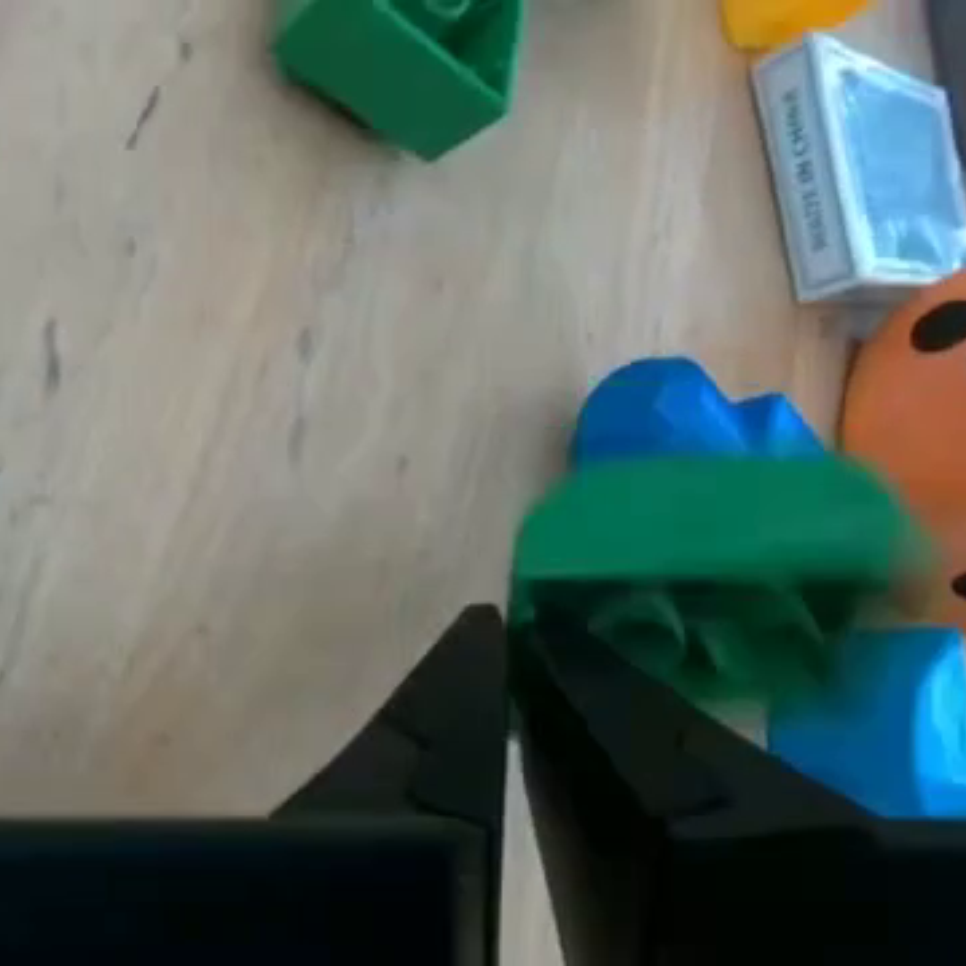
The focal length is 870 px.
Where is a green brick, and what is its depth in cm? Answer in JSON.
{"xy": [406, 63], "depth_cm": 12.2}
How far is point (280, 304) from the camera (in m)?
0.126
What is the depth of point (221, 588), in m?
0.114
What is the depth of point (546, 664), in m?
0.086
